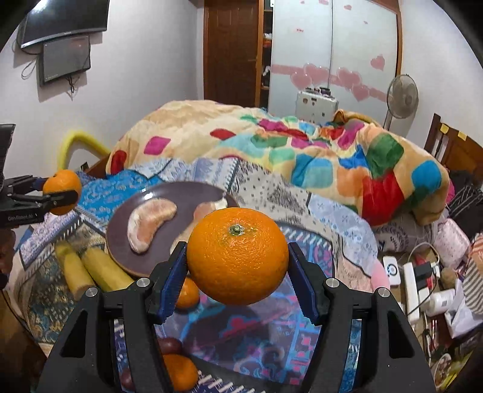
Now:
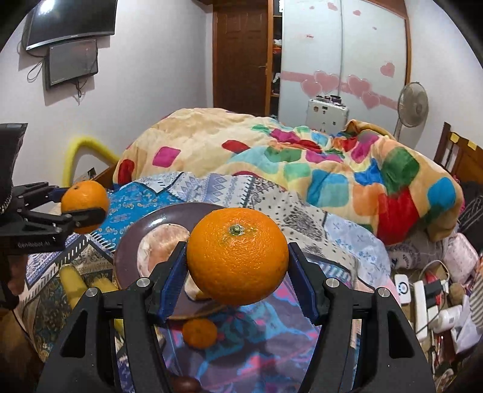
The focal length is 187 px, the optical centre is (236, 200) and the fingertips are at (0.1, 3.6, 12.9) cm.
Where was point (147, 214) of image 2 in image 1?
[137, 193]
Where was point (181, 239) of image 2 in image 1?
[168, 211]
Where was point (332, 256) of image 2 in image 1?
[312, 226]
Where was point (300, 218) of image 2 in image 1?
[283, 195]
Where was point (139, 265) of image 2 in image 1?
[129, 234]
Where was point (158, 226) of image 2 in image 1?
[148, 201]
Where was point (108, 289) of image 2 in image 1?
[100, 256]
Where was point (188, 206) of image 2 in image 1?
[176, 185]
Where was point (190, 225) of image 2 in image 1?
[178, 201]
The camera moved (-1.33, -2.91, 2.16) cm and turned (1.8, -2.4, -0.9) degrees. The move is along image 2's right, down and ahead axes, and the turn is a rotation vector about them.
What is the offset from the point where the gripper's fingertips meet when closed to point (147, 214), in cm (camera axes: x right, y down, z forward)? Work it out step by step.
Match in image 1: (137, 193)
Lens distortion: too large to triangulate
Estimated depth ≈ 27.7 cm
Right of the camera ≈ -14.3 cm
Down from the camera ≈ 2.3 cm
From the fingertips = (right, down, depth) - fingertips = (-14.3, 2.3, 27.7) - (0.1, 3.6, 12.9) = (-14.4, -1.3, 14.8) cm
Between the fingers? no
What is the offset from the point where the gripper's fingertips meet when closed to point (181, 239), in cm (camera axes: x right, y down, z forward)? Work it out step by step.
Match in image 1: (168, 211)
Lens distortion: small
Without the rotation = (168, 211) rotated by (-1.8, 2.4, 0.9) degrees = (176, 216)
Parallax in y = 216 - 239 = -23 px
Pixels from centre = 216 - 200 = 16 px
Depth = (focal length × move down - pixels from centre × move ahead) / parallax = (187 × (-2.91) - 16 × 2.16) / (-23) = (-544.17 - 34.56) / (-23) = -578.73 / (-23) = 25.2 cm
Right of the camera ≈ -7.7 cm
Down from the camera ≈ 5.5 cm
From the fingertips = (right, down, depth) - fingertips = (-7.7, 5.5, 25.2) - (0.1, 3.6, 12.9) = (-7.8, 1.9, 12.3) cm
Between the fingers? no
